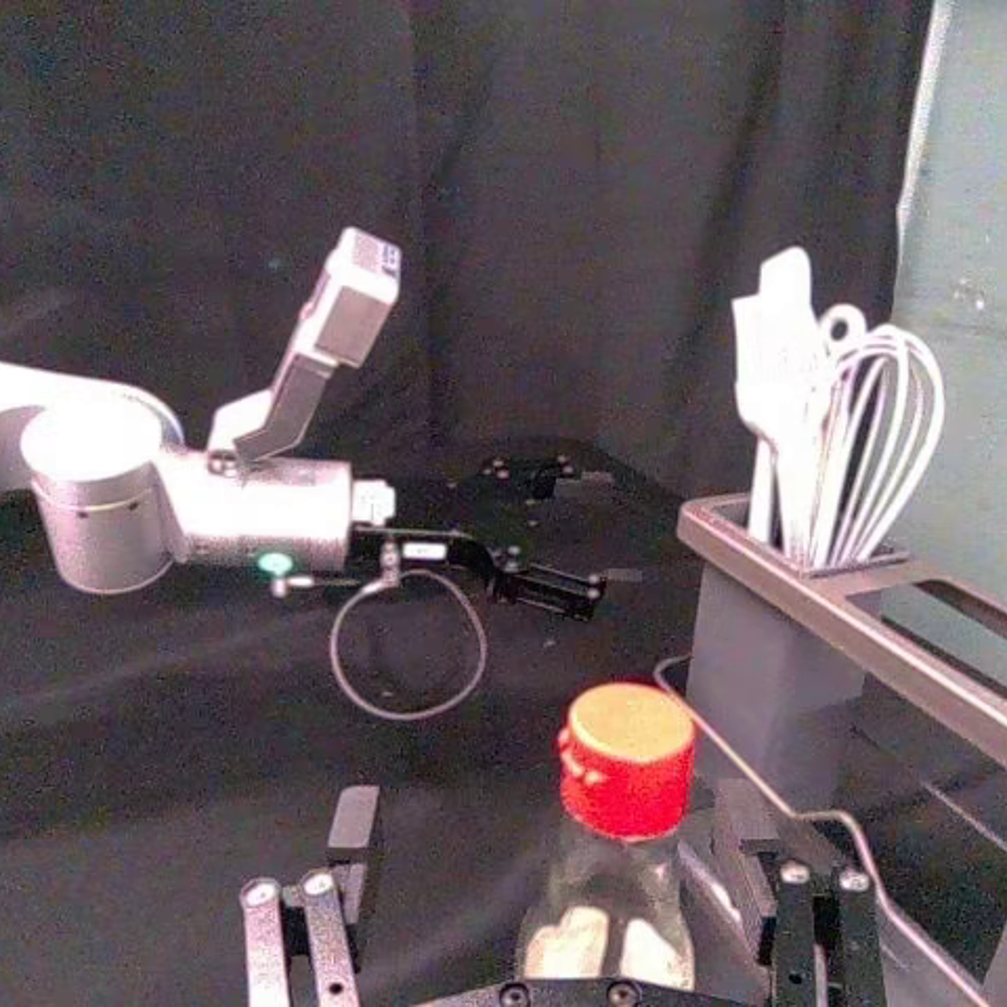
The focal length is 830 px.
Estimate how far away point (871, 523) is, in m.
0.29
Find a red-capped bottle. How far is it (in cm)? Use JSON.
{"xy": [607, 917], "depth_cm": 19.1}
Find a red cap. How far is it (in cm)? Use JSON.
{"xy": [626, 743], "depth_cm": 18.0}
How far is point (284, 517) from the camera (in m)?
0.40
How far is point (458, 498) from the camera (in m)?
0.44
